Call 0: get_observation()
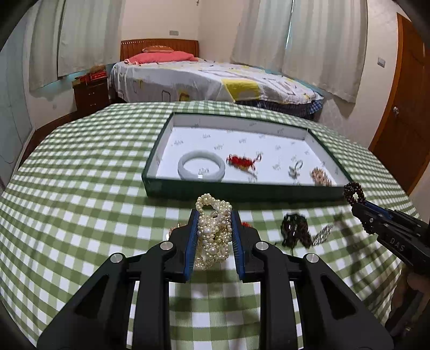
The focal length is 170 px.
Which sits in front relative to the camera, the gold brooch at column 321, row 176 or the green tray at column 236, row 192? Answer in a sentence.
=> The green tray is nearer.
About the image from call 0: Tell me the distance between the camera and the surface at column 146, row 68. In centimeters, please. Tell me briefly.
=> Close to 95.2 cm.
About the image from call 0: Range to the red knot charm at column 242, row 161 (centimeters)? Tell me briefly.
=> 24.9 cm.
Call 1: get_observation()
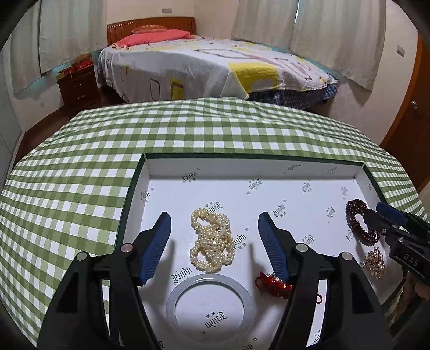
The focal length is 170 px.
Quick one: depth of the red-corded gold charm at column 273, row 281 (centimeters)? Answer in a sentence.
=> That's 10.9 cm.
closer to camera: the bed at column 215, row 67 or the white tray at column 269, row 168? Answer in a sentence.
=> Pretty sure it's the white tray.
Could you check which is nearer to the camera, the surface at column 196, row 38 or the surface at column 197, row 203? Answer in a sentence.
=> It's the surface at column 197, row 203.
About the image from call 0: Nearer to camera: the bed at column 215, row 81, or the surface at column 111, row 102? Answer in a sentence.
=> The bed at column 215, row 81 is closest.
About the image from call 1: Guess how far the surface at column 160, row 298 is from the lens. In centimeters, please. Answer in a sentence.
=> That's 10.1 cm.
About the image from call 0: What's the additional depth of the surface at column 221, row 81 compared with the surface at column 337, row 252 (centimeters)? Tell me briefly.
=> About 39.5 cm.
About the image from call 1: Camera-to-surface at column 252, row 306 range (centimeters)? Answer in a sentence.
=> I'd estimate 9.8 cm.
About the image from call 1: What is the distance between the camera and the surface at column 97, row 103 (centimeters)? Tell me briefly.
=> Depth: 138.9 cm.
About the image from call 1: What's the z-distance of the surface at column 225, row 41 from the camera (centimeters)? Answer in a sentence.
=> The depth is 121.5 cm.
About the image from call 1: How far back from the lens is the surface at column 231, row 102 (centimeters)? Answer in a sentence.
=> Its depth is about 34.4 cm.
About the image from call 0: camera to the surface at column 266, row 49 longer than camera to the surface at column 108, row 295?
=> yep
